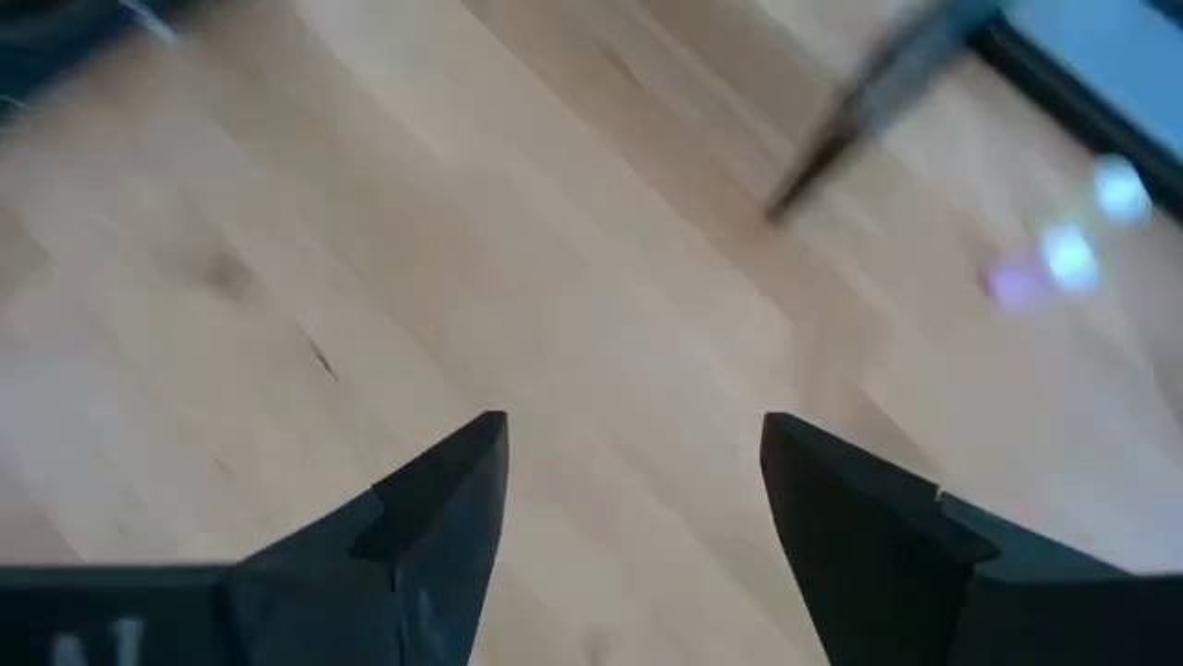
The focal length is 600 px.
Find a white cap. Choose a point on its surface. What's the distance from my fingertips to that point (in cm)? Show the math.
Where the fingertips would meet: pixel (649, 431), depth: about 10.9 cm
White cap: pixel (1119, 191), depth: about 40.2 cm
Forward = object depth - fingertip depth = 40.2 - 10.9 = 29.3 cm
Right of the fingertips: about 35.0 cm
Down from the fingertips: about -11.2 cm
Straight-line distance = sqrt(forward^2 + right^2 + down^2) = sqrt(29.3^2 + 35.0^2 + (-11.2)^2) = 47.0 cm
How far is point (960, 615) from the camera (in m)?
0.062
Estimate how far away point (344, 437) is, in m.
0.384
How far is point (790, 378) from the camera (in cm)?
38.4
